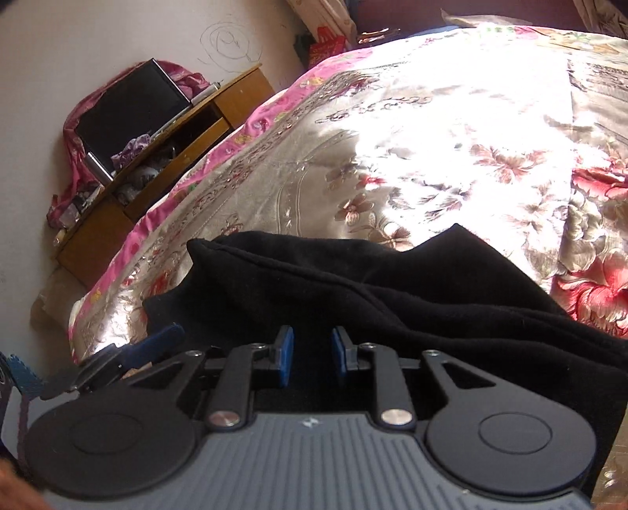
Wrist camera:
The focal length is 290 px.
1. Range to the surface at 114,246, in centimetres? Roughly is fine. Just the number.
106
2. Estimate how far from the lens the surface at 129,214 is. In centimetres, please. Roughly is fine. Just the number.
108
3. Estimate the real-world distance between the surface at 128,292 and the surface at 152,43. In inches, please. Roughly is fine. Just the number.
70
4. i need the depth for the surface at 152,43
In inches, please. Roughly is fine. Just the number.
49
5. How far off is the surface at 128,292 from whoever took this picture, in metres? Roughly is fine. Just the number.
0.48
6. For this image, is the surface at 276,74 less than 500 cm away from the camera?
Yep.
